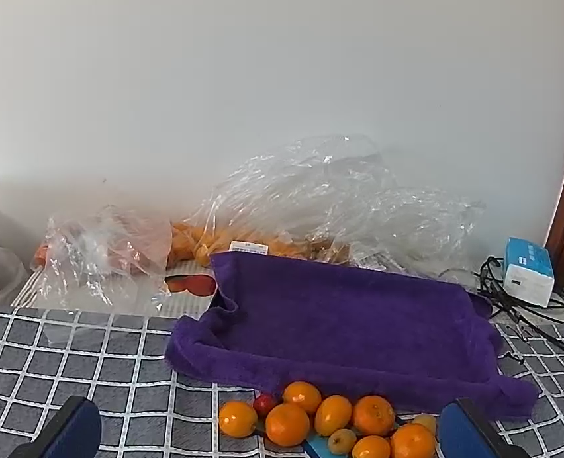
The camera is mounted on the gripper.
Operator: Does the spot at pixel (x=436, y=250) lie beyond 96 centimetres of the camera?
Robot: Nope
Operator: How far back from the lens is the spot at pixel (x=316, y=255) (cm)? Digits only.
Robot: 60.3
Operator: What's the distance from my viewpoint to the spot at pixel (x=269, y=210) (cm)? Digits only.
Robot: 61.8
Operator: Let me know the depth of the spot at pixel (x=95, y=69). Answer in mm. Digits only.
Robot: 555
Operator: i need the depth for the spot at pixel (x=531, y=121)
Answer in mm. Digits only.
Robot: 639
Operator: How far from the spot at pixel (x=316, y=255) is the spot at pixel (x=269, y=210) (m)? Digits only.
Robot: 0.098
